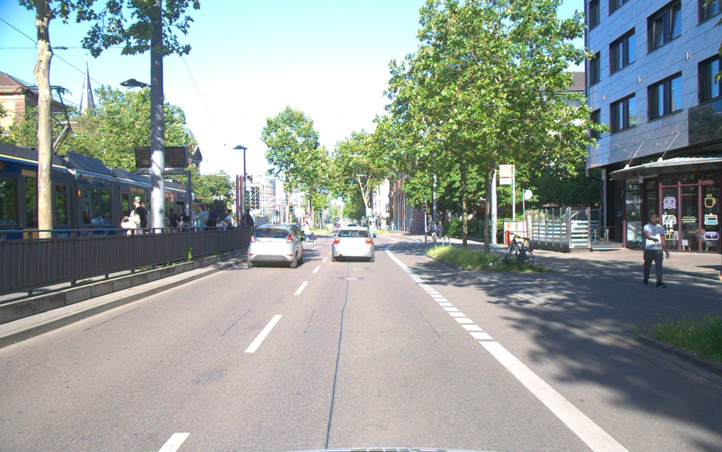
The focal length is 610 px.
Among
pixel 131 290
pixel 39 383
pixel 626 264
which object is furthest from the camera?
pixel 626 264

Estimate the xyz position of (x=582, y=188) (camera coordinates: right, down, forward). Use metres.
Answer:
(20.13, -2.98, 56.66)

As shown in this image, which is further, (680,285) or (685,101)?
(685,101)

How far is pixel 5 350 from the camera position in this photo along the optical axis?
722cm

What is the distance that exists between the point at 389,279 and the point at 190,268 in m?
5.73

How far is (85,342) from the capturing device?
786cm

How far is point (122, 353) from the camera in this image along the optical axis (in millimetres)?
7287

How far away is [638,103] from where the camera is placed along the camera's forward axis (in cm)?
2906

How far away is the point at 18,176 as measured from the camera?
15473 millimetres

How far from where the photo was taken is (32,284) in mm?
9158

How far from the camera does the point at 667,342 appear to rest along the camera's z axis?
7518mm

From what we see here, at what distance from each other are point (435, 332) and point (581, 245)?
2151 cm

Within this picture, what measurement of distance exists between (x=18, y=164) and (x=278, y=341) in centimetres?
1114

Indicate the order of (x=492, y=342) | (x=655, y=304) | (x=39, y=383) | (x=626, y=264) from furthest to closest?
(x=626, y=264), (x=655, y=304), (x=492, y=342), (x=39, y=383)

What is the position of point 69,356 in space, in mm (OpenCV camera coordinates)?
(-3470, 1491, 7076)

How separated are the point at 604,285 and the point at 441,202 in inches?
2291

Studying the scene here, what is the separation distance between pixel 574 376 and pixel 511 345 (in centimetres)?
165

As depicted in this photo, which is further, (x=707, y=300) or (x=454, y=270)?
(x=454, y=270)

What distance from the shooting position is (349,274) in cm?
1917

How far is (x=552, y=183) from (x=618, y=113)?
3773cm

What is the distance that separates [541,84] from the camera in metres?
21.6

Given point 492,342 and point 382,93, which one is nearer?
point 492,342

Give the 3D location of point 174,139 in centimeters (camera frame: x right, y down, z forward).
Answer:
(-1621, -663, 5116)
